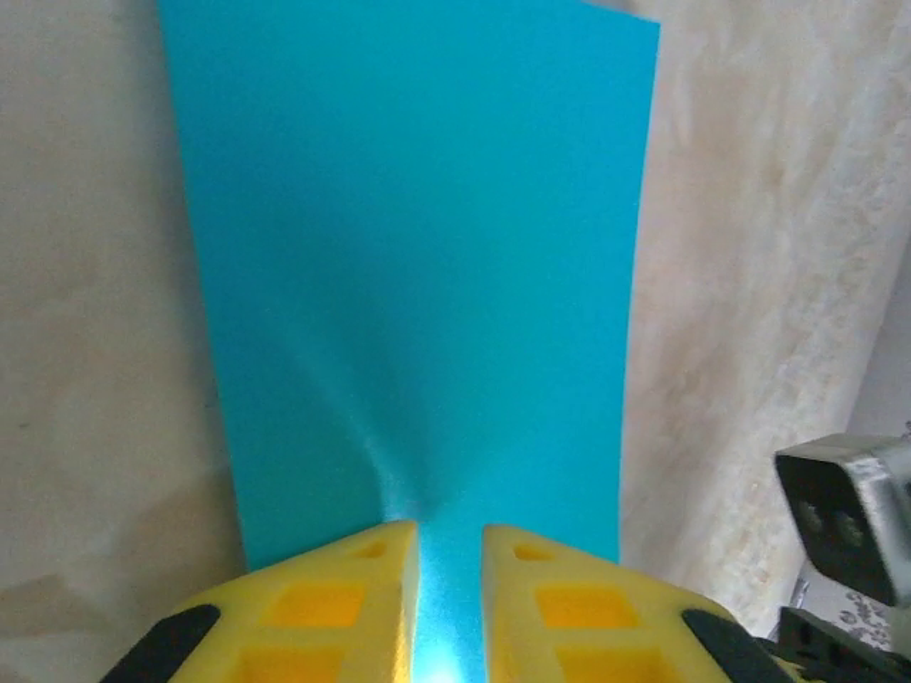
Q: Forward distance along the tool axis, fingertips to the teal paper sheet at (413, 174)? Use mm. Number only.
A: 21
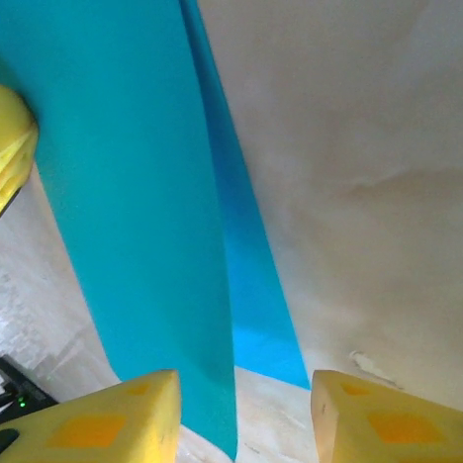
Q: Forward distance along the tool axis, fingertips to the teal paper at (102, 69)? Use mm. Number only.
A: 37
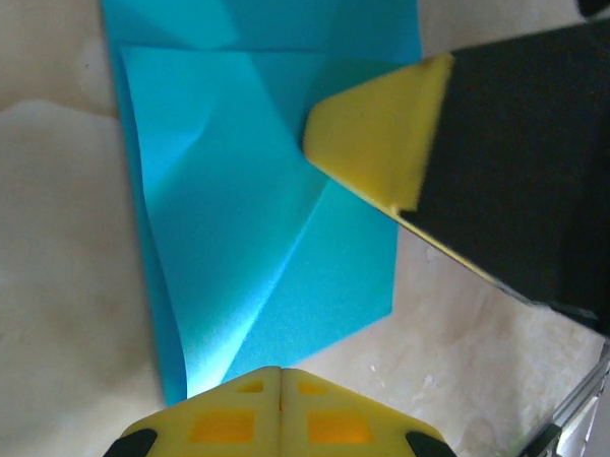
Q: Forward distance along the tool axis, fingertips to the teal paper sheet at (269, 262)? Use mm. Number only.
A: 32
